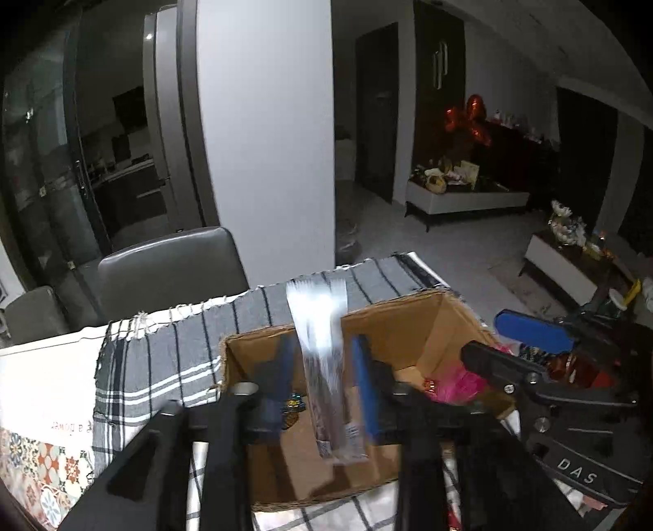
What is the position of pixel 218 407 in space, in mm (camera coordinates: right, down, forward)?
(-36, 47, 68)

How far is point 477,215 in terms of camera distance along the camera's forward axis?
256.8cm

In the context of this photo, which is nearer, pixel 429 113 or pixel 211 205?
pixel 211 205

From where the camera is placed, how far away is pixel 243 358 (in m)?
0.216

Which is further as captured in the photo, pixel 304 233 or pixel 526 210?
pixel 526 210

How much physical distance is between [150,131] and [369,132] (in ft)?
8.184

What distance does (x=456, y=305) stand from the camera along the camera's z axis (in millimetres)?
235

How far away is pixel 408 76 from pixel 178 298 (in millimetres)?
2508

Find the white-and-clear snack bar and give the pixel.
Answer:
(326,360)

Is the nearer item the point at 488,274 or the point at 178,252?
the point at 178,252

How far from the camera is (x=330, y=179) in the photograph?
123.5 cm

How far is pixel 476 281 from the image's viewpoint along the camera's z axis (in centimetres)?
161.7

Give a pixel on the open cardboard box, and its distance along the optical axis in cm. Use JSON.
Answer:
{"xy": [412, 335], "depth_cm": 27.5}

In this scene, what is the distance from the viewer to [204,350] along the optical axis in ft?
1.190

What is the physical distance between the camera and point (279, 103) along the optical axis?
929 millimetres

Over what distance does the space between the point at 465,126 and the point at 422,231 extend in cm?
119.9

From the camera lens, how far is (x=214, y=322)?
1.354ft

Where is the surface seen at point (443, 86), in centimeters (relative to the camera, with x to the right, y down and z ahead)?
(110.3, -170.3, 173.7)

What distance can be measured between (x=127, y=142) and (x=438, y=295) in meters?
3.776
